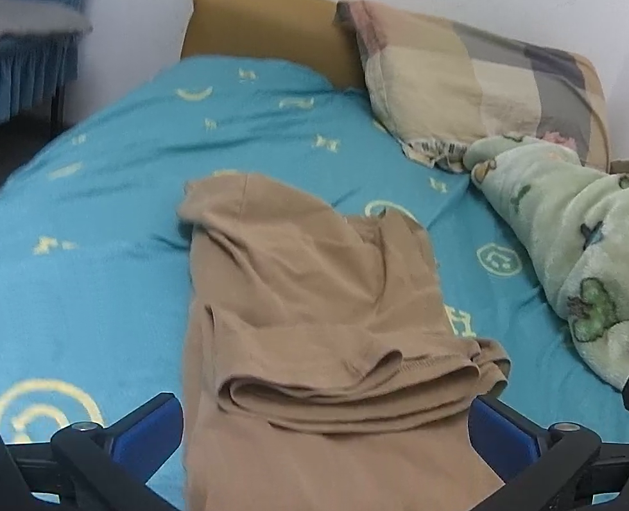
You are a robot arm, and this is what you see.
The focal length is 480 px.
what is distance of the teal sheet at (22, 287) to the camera Looks like 0.31 m.
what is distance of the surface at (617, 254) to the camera Looks like 0.46 m.
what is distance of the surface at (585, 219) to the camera Looks like 0.53 m.
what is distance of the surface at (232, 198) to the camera Looks like 0.39 m.
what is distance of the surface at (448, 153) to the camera Looks like 0.83 m.
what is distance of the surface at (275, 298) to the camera Looks like 0.34 m.
